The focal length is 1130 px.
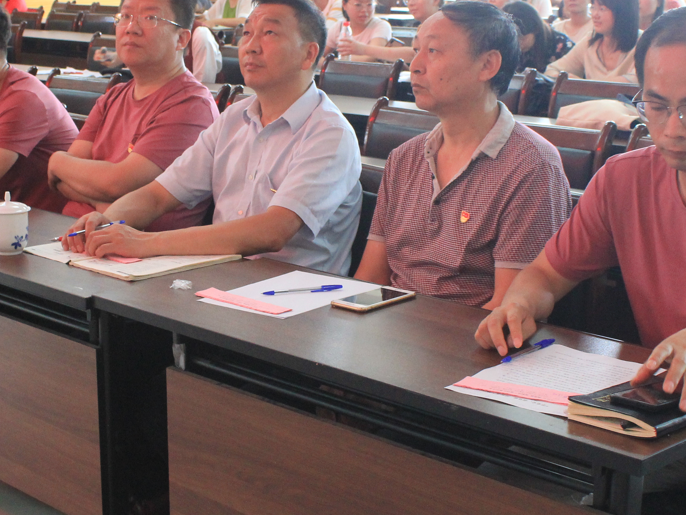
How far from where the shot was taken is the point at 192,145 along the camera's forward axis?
293 centimetres

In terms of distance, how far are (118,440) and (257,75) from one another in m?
0.94

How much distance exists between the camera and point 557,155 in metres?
2.31

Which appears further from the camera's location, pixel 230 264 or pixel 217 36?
pixel 217 36

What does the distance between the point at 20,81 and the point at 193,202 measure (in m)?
0.78

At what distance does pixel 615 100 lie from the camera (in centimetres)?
375

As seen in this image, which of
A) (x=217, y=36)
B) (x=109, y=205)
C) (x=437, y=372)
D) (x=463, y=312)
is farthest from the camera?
(x=217, y=36)

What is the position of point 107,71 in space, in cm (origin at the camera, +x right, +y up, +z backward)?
(-126, 100, -592)

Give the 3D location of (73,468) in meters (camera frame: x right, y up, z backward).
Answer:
(-0.55, -0.43, -2.28)

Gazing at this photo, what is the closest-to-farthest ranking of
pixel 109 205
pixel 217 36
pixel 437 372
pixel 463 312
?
pixel 437 372, pixel 463 312, pixel 109 205, pixel 217 36

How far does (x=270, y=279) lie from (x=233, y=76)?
399 cm

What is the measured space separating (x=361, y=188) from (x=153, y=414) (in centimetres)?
77

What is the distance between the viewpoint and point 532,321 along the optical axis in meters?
1.86

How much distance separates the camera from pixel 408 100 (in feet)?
18.1

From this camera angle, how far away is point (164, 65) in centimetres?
307

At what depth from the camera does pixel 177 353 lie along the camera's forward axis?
204 centimetres

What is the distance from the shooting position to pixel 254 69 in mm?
2649

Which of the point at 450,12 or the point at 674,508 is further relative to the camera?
the point at 450,12

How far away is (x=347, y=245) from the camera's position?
8.92ft

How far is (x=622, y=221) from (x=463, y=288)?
42 cm

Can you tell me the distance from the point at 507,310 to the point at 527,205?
1.59 ft

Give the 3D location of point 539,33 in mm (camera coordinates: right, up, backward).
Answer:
(944, 1087, -5579)

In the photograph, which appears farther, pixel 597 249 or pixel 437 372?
pixel 597 249
